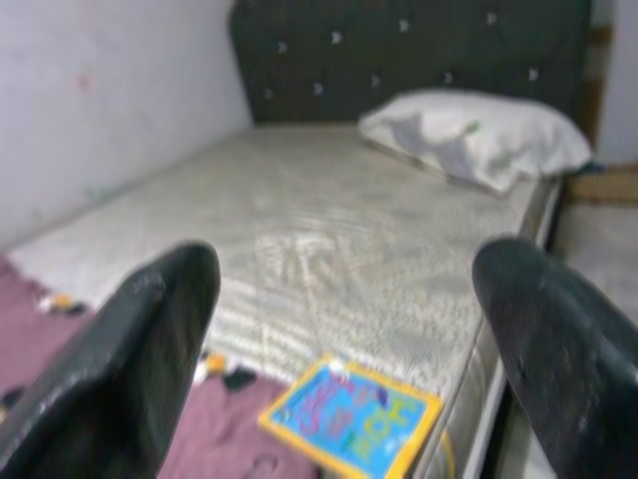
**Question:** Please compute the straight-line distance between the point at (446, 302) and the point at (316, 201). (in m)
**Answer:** 0.522 m.

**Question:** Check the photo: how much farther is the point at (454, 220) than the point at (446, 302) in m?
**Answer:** 0.218 m.

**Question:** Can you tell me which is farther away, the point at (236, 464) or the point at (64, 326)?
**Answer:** The point at (64, 326).

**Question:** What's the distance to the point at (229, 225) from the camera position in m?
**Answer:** 1.047 m.

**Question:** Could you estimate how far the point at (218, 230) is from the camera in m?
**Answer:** 1.035 m.

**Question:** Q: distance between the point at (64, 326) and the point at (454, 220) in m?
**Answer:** 0.794 m.

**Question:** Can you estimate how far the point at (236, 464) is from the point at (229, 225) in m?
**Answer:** 0.700 m.

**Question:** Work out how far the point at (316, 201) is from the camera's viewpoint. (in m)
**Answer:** 1.080 m.

